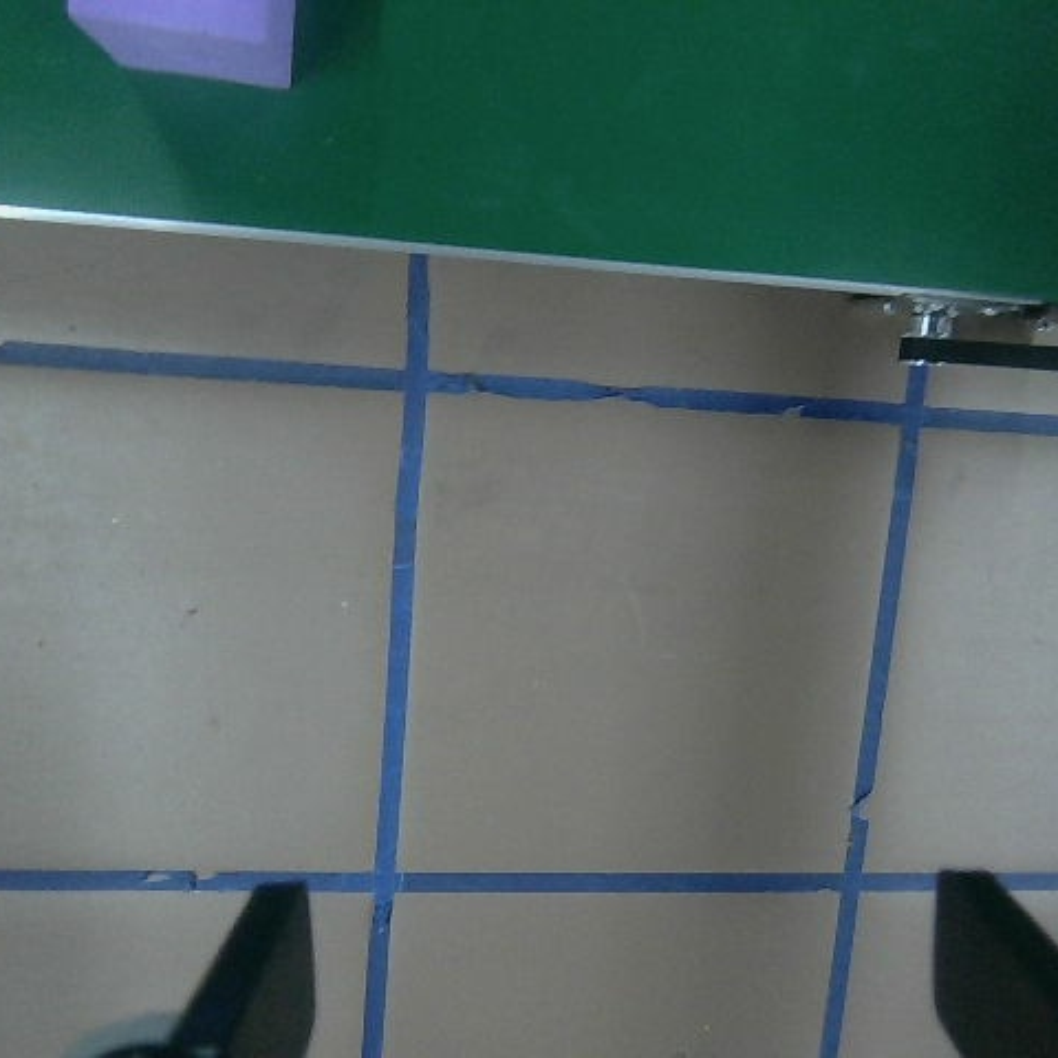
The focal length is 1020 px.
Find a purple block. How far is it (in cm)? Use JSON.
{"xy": [206, 38], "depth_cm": 34.3}
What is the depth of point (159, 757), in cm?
47.0
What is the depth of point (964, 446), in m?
0.500
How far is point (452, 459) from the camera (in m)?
0.467
